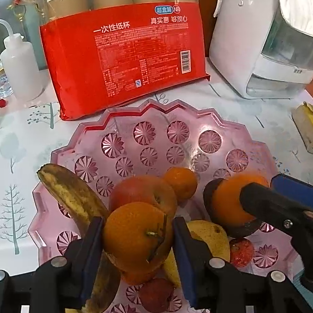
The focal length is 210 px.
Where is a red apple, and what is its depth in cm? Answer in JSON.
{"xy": [136, 187], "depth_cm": 19.5}
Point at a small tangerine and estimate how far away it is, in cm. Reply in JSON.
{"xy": [182, 181], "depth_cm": 22.9}
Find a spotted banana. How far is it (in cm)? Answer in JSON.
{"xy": [71, 191], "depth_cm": 17.1}
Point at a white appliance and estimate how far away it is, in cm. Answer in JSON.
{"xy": [268, 34], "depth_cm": 23.5}
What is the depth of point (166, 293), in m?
0.158
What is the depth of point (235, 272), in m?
0.068
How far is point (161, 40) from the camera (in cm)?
27.8
